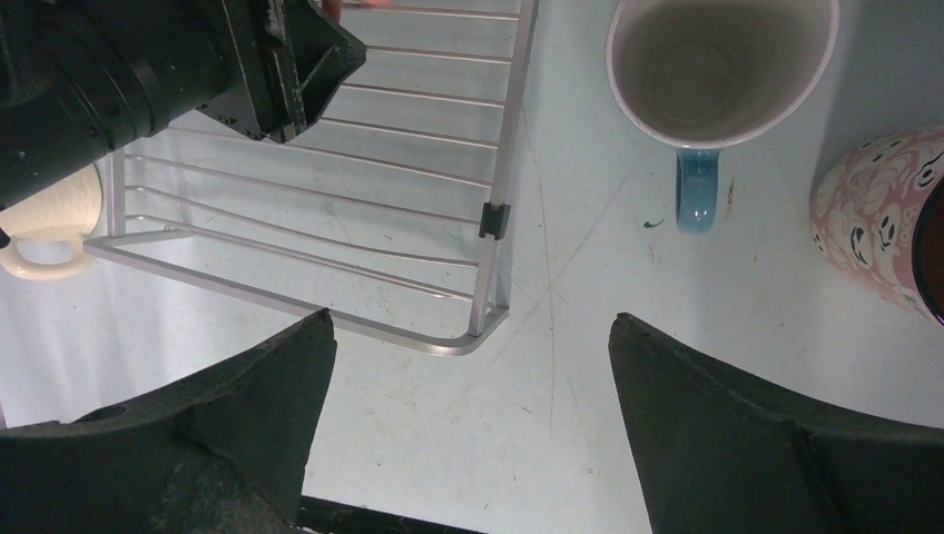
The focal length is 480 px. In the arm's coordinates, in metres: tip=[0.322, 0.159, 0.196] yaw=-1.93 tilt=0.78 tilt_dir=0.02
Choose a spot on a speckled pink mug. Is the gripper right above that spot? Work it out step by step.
Speckled pink mug: at (873, 197)
Going straight down, the gripper lands at: (568, 245)
Gap right in the image ≈ 0.139 m
Gap up in the image ≈ 0.037 m
Image right, in the arm's axes = (cos(yaw), sin(yaw)) = (cos(-1.93), sin(-1.93)) = (-0.352, -0.936)
Image up, in the arm's axes = (-sin(yaw), cos(yaw)) = (0.936, -0.352)
Move = gap right × image right + gap up × image up = 0.139 × (-0.352, -0.936) + 0.037 × (0.936, -0.352) = (-0.014, -0.143) m
New position = tip + move = (0.322, 0.159) + (-0.014, -0.143) = (0.308, 0.016) m
Length of the move = √((-0.014)² + (-0.143)²) = 0.144 m
Lined up (within 0.02 m)? 0.144 ≥ 0.02, so no
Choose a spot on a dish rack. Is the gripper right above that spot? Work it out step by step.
Dish rack: at (348, 219)
Going straight down, the gripper lands at: (568, 245)
Gap right in the image ≈ -0.169 m
Gap up in the image ≈ 0.013 m
Image right, in the arm's axes = (cos(yaw), sin(yaw)) = (cos(-1.93), sin(-1.93)) = (-0.352, -0.936)
Image up, in the arm's axes = (-sin(yaw), cos(yaw)) = (0.936, -0.352)
Move = gap right × image right + gap up × image up = -0.169 × (-0.352, -0.936) + 0.013 × (0.936, -0.352) = (0.072, 0.154) m
New position = tip + move = (0.322, 0.159) + (0.072, 0.154) = (0.394, 0.313) m
Length of the move = √(0.072² + 0.154²) = 0.170 m
Lined up (within 0.02 m)? 0.170 ≥ 0.02, so no
